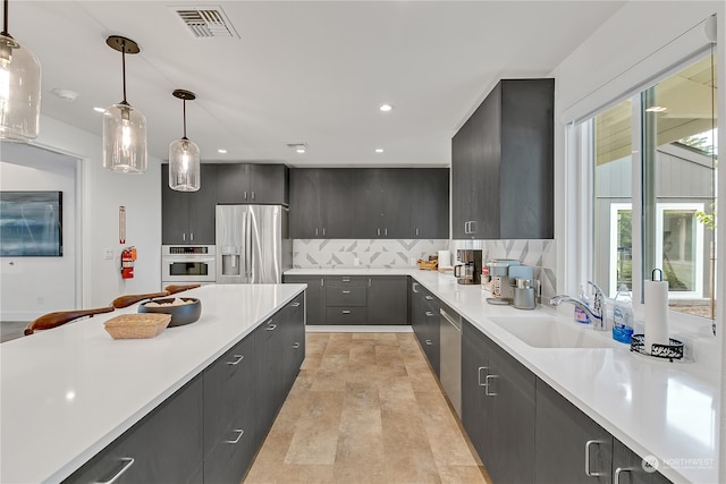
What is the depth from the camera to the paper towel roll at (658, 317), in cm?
131.2
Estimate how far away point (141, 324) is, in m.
1.504
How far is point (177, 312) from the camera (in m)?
1.745
